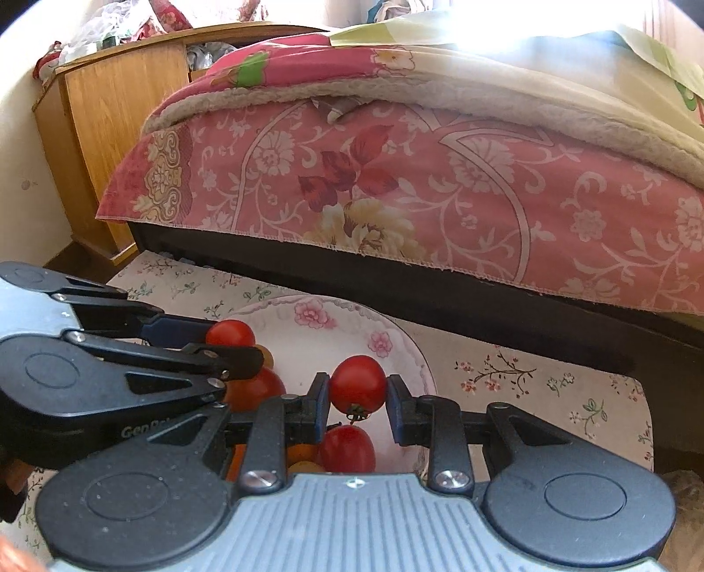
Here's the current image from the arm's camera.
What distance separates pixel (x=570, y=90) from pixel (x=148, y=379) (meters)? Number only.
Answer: 0.257
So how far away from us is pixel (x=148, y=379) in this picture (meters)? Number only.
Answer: 0.090
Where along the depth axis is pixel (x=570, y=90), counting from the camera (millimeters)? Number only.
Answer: 135
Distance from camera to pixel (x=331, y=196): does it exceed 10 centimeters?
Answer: Yes
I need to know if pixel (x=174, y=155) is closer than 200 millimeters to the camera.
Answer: No
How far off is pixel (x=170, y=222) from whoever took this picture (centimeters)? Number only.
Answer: 31.3
